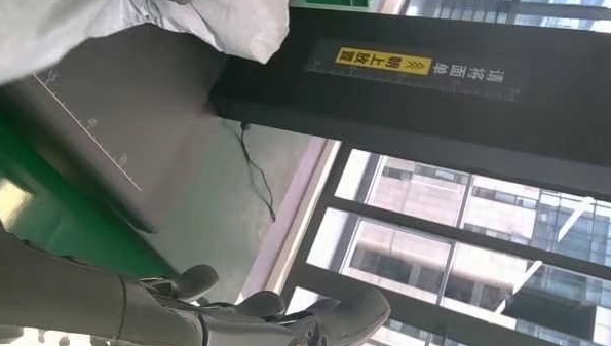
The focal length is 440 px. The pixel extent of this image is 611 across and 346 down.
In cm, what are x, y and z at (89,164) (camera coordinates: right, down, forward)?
(-17.2, -0.7, 33.8)

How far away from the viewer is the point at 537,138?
37.8cm

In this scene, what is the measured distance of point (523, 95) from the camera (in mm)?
401

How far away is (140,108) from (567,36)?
38.9cm

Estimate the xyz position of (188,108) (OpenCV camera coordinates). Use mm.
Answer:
(-117, -65, 437)

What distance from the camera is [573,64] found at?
0.409 meters

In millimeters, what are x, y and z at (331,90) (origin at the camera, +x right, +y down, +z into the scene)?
(24, -80, 440)

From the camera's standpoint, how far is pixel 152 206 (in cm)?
41.2

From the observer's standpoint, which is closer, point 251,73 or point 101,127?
point 101,127

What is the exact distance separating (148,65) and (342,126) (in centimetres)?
18.4

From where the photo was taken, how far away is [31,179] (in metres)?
0.366

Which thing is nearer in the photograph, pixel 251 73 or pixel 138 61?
pixel 138 61

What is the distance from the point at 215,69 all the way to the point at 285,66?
0.246ft

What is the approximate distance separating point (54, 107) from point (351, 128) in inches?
9.92

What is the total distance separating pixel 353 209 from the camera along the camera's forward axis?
3394 mm

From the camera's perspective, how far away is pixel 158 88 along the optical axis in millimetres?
390

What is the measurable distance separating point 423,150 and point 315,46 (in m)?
0.162

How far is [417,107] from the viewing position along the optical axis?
1.353 ft

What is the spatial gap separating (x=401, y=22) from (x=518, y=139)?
0.176 meters

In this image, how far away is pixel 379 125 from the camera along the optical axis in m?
0.410
